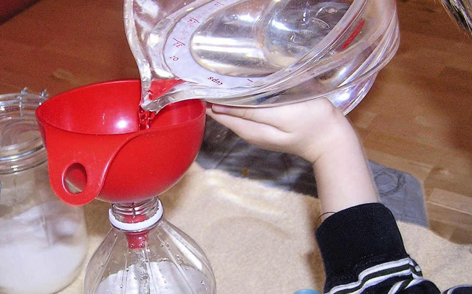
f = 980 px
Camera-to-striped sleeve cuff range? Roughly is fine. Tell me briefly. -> Approximately 68 cm.
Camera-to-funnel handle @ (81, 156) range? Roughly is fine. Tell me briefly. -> Approximately 60 cm.
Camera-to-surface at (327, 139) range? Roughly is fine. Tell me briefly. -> Approximately 71 cm.
